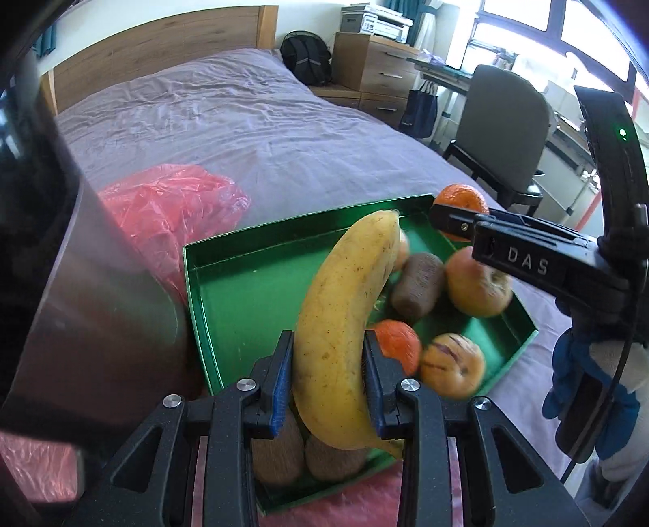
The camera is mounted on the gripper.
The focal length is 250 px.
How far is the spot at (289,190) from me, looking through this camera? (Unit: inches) 11.8
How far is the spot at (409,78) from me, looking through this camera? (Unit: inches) 49.5
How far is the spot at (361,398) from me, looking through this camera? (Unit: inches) 3.5
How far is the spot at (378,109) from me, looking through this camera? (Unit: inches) 54.8
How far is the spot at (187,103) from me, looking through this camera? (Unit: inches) 21.5
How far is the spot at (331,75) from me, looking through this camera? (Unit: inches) 52.8
